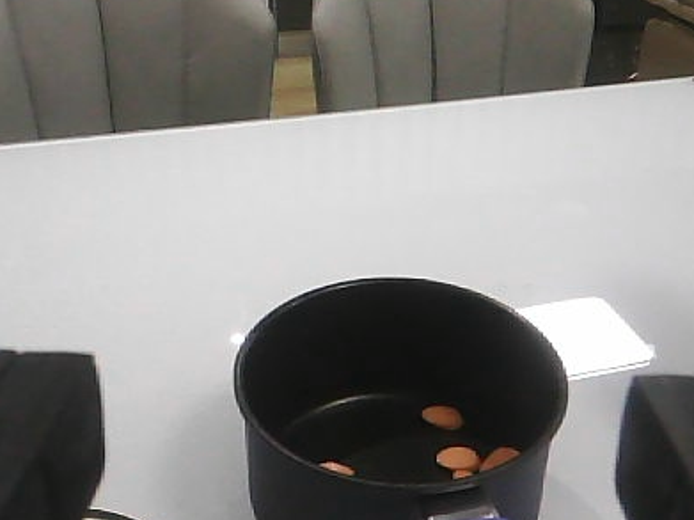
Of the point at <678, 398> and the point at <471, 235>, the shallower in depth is the point at <678, 398>.
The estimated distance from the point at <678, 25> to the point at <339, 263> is one hundred thirty-seven centimetres.
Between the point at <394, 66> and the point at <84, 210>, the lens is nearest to the point at <84, 210>.
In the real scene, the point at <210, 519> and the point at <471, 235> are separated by thirty-six centimetres, point to point.
